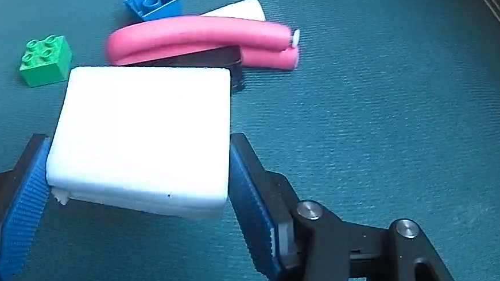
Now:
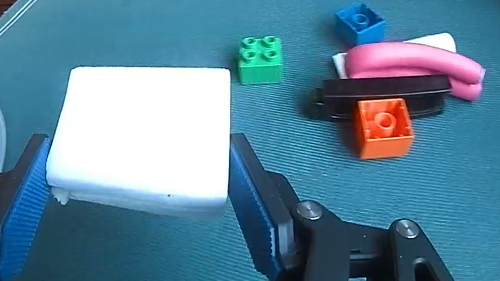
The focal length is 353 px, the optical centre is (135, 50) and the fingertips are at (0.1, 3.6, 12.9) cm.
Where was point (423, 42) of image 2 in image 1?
[214, 13]
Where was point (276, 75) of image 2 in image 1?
[57, 73]
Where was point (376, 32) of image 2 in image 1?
[166, 12]
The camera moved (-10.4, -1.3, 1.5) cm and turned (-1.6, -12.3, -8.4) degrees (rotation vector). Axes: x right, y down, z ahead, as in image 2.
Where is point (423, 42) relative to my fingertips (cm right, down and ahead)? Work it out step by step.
Same point in image 1: (214, 13)
Lens distortion: too large to triangulate
Depth ≈ 19.3 cm
Right of the camera ≈ 21.1 cm
Down from the camera ≈ -0.6 cm
From the fingertips = (right, down, depth) - fingertips = (21.1, -0.6, 19.3) - (0.1, 3.6, 12.9) = (21.0, -4.2, 6.4) cm
Between the fingers? no
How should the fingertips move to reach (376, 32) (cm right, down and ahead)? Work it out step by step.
Same point in image 1: (166, 12)
Lens distortion: too large to triangulate
Depth ≈ 22.7 cm
Right of the camera ≈ 18.8 cm
Down from the camera ≈ -1.4 cm
From the fingertips = (right, down, depth) - fingertips = (18.8, -1.4, 22.7) - (0.1, 3.6, 12.9) = (18.7, -5.0, 9.8) cm
Between the fingers? no
